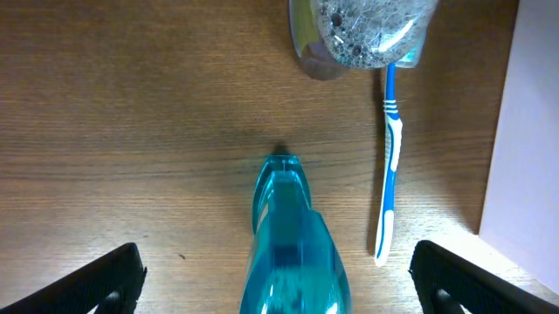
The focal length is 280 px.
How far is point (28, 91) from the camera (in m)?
0.197
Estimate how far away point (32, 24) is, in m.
0.188
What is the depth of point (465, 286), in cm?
6.9
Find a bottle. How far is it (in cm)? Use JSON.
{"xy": [295, 283], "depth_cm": 8.2}
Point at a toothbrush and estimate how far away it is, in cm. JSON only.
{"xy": [393, 135], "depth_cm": 19.8}
